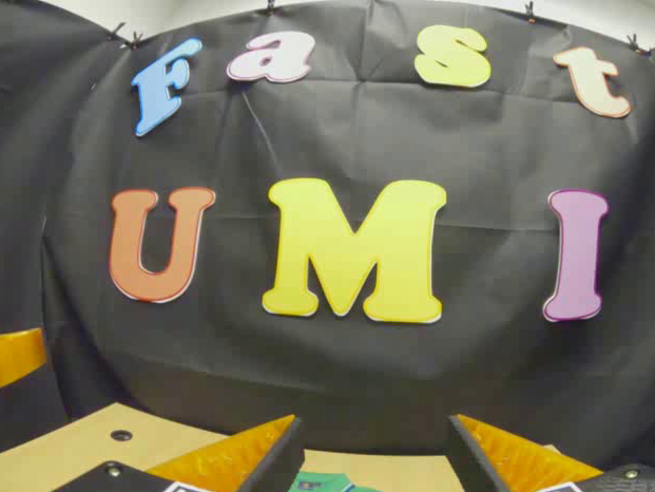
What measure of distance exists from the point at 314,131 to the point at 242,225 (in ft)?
0.897

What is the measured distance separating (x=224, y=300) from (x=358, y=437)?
17.08 inches

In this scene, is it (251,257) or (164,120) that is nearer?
(251,257)

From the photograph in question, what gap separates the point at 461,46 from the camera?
0.719 meters

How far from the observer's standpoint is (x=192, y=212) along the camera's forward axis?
69.9cm

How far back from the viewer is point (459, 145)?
663 mm

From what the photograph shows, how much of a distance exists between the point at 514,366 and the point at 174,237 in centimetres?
78.1

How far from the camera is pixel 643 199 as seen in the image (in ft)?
1.786

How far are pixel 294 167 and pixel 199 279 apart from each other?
1.082ft

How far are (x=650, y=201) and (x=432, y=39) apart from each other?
738 millimetres

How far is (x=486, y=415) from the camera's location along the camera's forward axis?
0.573 metres

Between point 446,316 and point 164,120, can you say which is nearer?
point 446,316

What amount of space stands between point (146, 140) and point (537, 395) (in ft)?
3.748

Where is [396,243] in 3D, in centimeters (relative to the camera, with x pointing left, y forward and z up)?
(-13.0, 63.6, 0.6)

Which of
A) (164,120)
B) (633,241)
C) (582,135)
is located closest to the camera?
(633,241)

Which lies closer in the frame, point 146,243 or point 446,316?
point 446,316

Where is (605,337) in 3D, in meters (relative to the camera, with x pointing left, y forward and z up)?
(-0.601, 0.528, -0.215)

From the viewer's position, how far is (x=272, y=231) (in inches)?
26.69

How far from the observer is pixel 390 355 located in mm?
605

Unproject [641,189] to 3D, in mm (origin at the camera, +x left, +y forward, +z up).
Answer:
(-750, 549, 182)

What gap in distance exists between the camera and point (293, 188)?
2.242 ft

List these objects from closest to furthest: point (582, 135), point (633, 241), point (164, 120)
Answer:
point (633, 241) < point (582, 135) < point (164, 120)

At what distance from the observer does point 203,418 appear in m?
0.656
